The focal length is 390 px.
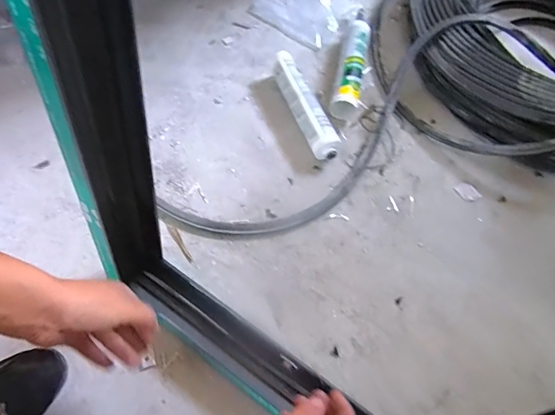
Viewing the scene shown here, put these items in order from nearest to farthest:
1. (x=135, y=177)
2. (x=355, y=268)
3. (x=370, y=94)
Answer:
(x=135, y=177), (x=355, y=268), (x=370, y=94)

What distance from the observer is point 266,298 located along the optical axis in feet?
1.851

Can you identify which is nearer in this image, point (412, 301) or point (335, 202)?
point (412, 301)

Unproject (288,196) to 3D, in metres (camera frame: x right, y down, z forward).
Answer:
(0.019, -0.018, 0.646)

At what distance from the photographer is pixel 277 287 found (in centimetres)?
57.3

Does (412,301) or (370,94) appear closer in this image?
(412,301)

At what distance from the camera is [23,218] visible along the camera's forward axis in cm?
61.1

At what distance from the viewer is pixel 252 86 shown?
2.471 ft

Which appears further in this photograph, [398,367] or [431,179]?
[431,179]

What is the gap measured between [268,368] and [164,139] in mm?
418

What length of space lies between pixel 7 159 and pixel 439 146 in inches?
29.33

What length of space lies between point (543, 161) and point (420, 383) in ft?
1.442

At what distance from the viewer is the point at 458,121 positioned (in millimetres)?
717

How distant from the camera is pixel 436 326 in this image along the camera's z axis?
557 mm

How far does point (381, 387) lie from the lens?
1.693ft

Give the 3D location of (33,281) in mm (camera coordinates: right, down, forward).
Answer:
(-194, 59, 314)

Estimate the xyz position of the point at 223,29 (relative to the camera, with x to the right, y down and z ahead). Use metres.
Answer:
(-0.113, -0.369, 0.818)

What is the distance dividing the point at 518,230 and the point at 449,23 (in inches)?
15.32

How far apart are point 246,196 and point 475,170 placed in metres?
0.399

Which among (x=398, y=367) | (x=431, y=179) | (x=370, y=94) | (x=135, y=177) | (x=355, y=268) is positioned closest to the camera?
(x=135, y=177)

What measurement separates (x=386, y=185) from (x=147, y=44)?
536 mm

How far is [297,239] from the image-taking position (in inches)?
23.98

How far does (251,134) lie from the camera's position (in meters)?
0.699
